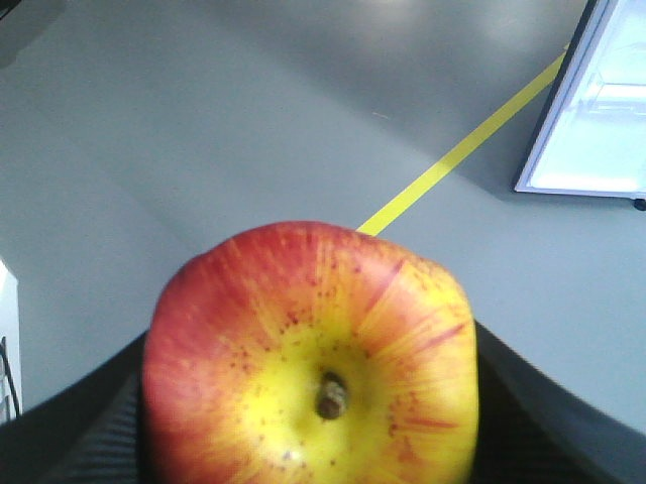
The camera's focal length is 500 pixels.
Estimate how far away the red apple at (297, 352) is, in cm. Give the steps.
Real size ≈ 6.3 cm
Edges: (144, 352), (476, 352)
Apparent size = 476 - 144 = 332 px
Distance from the camera = focal length * real size / apparent size = 500 * 6.3 / 332 = 9.5 cm
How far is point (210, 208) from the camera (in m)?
1.527
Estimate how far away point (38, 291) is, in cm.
136.2
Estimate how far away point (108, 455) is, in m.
0.074
